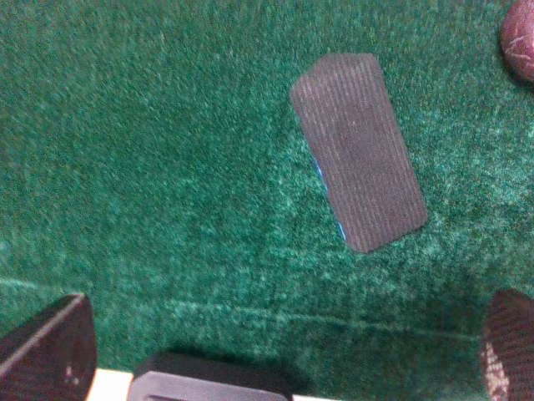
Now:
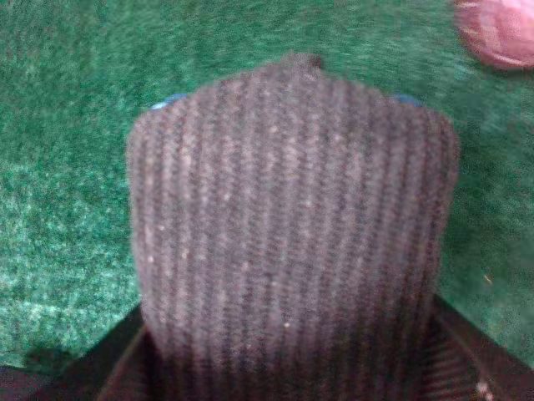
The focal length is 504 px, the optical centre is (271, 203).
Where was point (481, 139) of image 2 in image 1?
out of view
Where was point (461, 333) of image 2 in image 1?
on the gripper
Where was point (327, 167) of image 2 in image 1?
out of view
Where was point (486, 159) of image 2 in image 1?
out of view
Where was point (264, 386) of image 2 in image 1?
out of view
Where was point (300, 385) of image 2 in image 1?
out of view
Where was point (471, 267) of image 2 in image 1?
out of view
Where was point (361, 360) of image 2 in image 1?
out of view
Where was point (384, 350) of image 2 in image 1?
out of view
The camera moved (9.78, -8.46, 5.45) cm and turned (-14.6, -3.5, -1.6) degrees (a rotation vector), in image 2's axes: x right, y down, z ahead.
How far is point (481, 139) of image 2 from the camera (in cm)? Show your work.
In image 1: out of view, so can't triangulate
Depth by eye ≈ 25.0 cm
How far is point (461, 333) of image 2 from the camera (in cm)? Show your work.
In image 1: it moves with the camera, so can't triangulate
Depth by eye ≈ 9.6 cm
